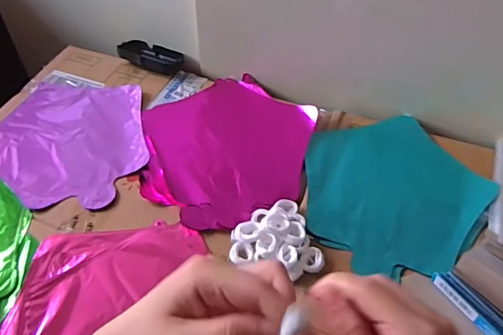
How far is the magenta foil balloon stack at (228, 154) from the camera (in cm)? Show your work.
Opposite edges: (141, 125), (315, 125)
Actual size ≈ 23.6 cm
Apparent size = 315 − 141 = 174 px
Focal length ≈ 460 px
Distance from the camera = focal length × actual size / apparent size = 460 × 23.6 / 174 = 62.4 cm
